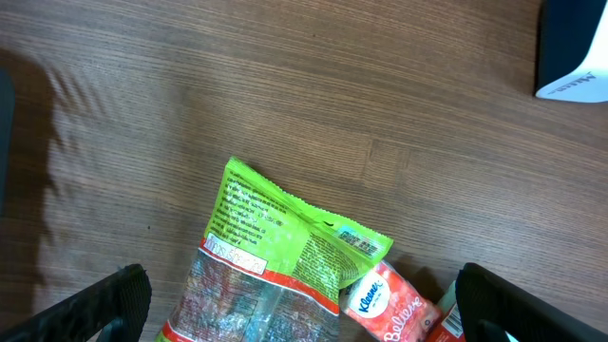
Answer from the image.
Question: Is the spot at pixel <429, 199> at a shallower depth than the spot at pixel <164, 279>? Yes or no?
Answer: no

Question: For the spot at pixel <27, 64> and the spot at pixel <507, 21>, whose distance to the camera is larger?
Answer: the spot at pixel <507, 21>

Question: Is the spot at pixel <275, 279> more in the foreground than the spot at pixel <515, 126>? Yes or no?
Answer: yes

Question: Is the spot at pixel <401, 90> less than 190 millimeters out from the lens? Yes or no?
Answer: no

Question: Next, the distance between the spot at pixel <275, 279> and the spot at pixel <507, 21>. No need to be exact.
Answer: 327 millimeters

